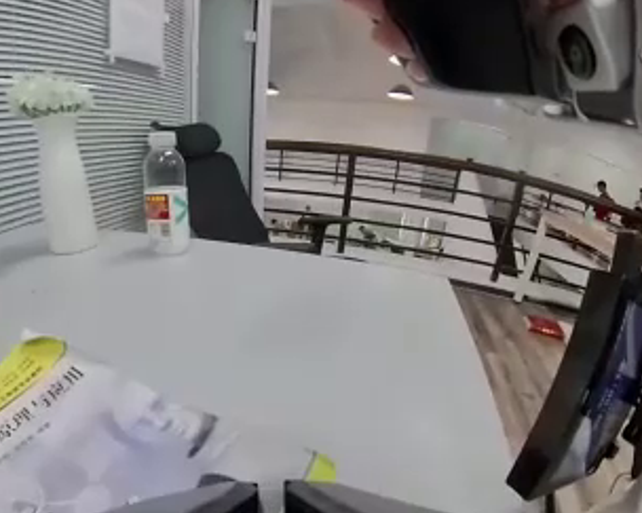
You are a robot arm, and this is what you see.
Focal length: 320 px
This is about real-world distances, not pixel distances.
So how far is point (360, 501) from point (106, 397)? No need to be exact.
roughly 18 cm
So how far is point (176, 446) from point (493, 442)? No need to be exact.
roughly 21 cm
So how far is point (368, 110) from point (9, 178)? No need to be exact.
roughly 382 cm
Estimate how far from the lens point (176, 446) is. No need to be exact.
roughly 14 cm
